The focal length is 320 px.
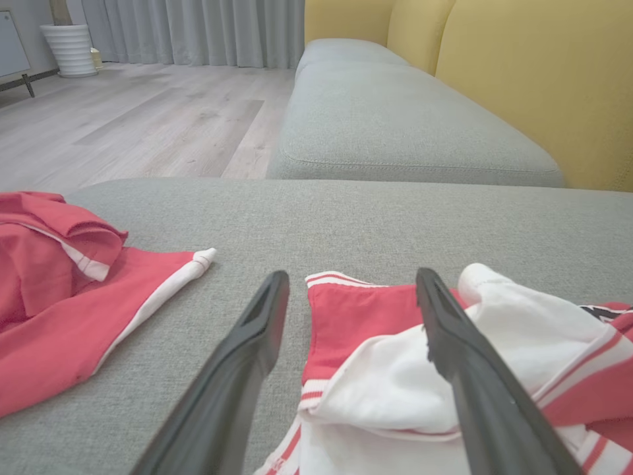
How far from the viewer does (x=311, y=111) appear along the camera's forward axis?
0.726 metres

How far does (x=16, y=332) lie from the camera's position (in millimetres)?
186

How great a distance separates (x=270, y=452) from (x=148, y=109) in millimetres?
2299

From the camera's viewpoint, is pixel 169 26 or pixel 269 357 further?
pixel 169 26

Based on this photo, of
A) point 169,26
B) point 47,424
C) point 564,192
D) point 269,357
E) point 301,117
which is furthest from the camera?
point 169,26

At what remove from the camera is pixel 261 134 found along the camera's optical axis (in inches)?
67.02

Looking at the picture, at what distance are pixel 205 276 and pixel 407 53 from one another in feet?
6.656

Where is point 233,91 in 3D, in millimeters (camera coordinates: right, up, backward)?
(-612, 1085, -2499)

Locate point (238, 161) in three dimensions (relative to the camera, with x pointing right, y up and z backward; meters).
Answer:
(-0.325, 0.321, -1.413)

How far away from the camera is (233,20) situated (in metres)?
3.245

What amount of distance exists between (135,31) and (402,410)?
4.206m

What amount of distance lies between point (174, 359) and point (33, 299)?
0.091m

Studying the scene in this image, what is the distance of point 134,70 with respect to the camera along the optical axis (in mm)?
3101

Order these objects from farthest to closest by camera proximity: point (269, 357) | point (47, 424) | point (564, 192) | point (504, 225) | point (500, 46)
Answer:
1. point (500, 46)
2. point (564, 192)
3. point (504, 225)
4. point (47, 424)
5. point (269, 357)

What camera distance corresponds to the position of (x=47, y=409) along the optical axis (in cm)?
16.7

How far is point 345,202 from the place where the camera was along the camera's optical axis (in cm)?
34.5

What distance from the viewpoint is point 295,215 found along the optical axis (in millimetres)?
320

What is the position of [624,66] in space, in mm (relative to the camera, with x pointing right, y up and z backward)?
(532, 299, -496)

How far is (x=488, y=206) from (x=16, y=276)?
1.295ft

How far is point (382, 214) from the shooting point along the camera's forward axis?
320 mm

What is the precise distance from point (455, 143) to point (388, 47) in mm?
2166

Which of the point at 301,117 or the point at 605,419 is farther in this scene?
the point at 301,117
